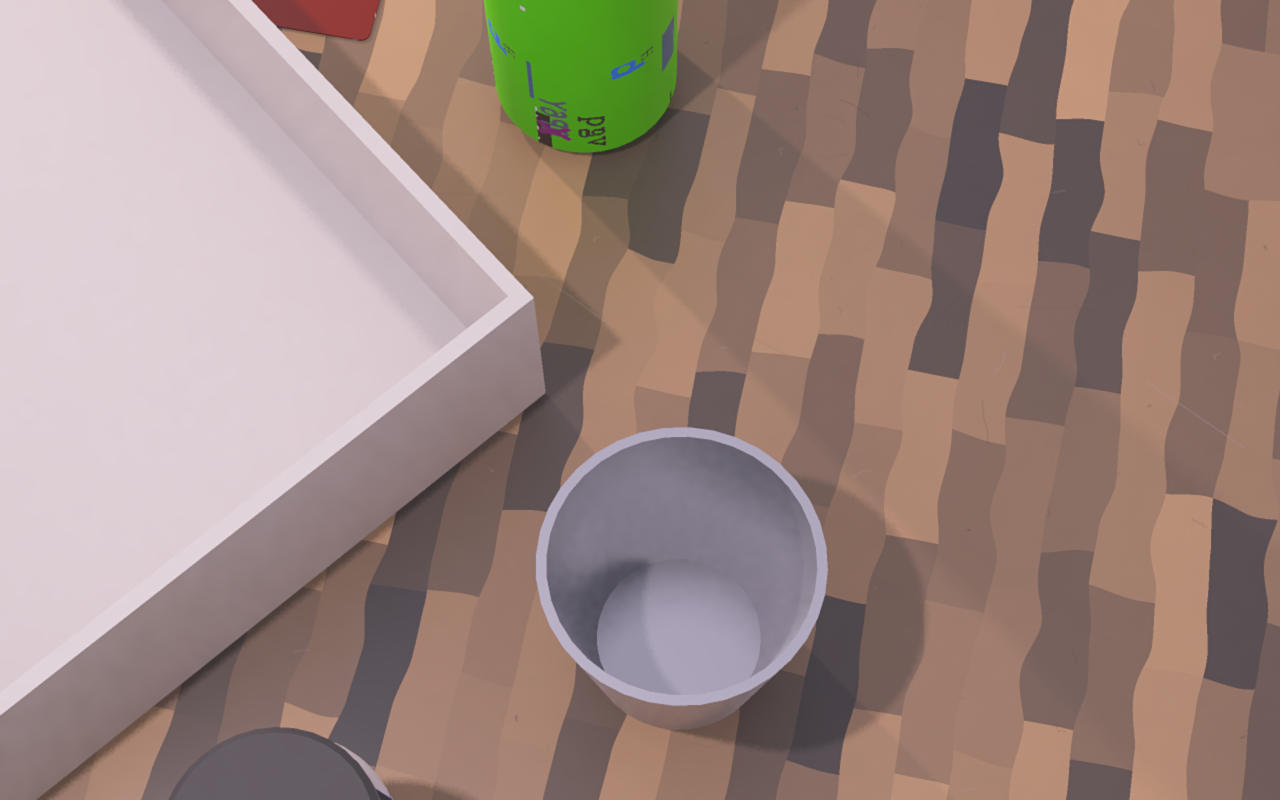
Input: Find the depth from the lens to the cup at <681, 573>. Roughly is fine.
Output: 0.67 m
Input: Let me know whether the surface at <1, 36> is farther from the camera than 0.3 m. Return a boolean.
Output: true
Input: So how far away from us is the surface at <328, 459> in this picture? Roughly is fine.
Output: 0.61 m
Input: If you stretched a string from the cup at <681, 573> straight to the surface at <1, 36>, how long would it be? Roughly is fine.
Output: 0.32 m
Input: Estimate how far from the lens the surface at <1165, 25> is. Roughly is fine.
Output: 0.76 m
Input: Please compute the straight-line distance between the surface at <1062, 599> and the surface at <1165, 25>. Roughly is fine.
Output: 0.23 m
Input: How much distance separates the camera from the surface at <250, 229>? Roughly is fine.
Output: 0.72 m
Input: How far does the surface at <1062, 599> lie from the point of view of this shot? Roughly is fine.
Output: 0.67 m
